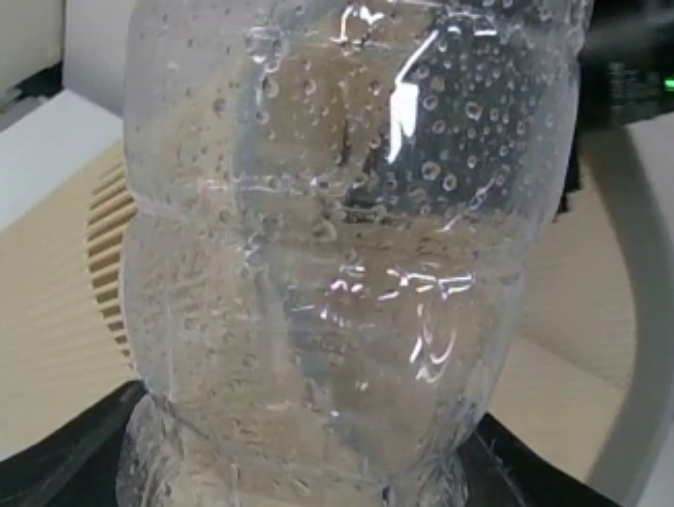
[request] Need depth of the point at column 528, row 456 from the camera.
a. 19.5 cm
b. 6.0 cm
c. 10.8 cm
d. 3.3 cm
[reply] c
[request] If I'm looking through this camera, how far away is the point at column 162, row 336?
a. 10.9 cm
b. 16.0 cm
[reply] a
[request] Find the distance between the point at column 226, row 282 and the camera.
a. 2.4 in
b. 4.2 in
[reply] b
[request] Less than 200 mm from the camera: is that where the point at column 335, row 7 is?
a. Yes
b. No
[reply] a
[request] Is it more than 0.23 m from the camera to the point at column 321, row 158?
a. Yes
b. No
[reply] b
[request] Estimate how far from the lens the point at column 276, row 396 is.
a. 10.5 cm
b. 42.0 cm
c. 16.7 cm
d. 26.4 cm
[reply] a
